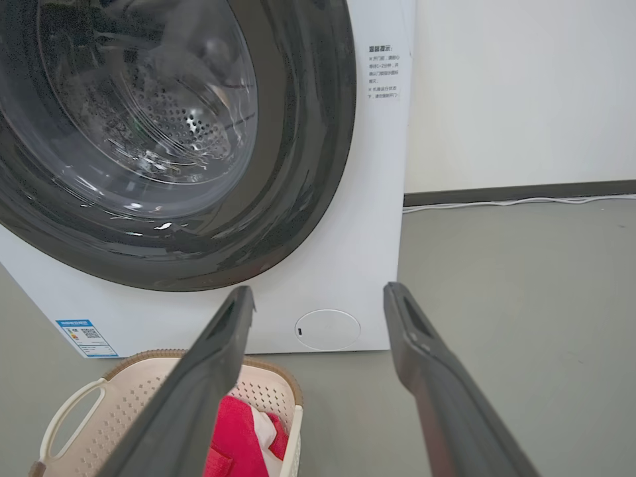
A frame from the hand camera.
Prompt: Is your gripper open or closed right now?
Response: Your question is about my gripper, and it is open.

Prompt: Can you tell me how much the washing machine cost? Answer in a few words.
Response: Can't tell from the photo.

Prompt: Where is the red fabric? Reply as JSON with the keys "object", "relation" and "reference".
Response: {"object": "red fabric", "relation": "in", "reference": "basket"}

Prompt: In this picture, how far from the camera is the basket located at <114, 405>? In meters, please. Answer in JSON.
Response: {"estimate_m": 0.477}

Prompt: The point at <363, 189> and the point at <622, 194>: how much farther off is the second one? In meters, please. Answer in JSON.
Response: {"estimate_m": 0.689}

